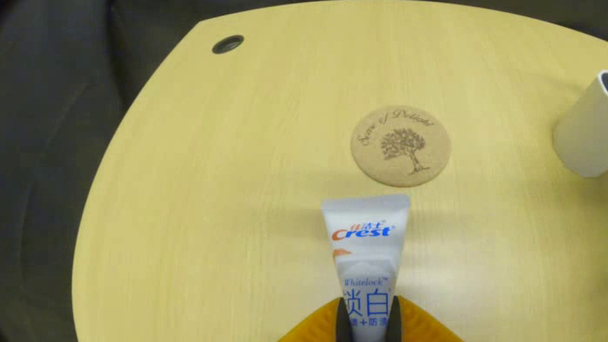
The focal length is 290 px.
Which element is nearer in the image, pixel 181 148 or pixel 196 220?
pixel 196 220

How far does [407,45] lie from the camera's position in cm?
33.8

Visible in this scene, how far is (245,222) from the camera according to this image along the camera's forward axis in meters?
0.247

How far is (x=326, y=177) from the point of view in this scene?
9.96 inches

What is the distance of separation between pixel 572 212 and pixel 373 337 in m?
0.246

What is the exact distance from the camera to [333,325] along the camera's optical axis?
0.107 metres

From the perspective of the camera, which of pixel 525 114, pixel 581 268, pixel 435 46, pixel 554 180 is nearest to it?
pixel 581 268

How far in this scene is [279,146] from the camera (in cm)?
28.3

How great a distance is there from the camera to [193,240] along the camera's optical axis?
25.0 cm

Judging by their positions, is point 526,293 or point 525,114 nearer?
point 526,293

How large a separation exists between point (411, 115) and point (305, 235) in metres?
0.174

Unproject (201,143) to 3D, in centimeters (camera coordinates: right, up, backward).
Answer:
(-12.2, 3.5, -31.0)

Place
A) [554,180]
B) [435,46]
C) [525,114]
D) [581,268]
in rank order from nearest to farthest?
1. [581,268]
2. [554,180]
3. [525,114]
4. [435,46]

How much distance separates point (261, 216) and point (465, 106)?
254 mm

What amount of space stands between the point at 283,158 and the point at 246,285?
14.0cm

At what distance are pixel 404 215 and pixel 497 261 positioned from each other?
129 millimetres

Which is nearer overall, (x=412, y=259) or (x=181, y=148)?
(x=412, y=259)

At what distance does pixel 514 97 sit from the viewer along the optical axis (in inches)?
10.12

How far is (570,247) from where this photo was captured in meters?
0.158

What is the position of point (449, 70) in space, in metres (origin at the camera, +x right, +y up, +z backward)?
(0.179, 0.151, -0.298)

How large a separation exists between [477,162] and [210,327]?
1.010ft

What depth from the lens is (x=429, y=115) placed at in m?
0.262

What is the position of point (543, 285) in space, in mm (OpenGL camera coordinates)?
(200, -116, -152)
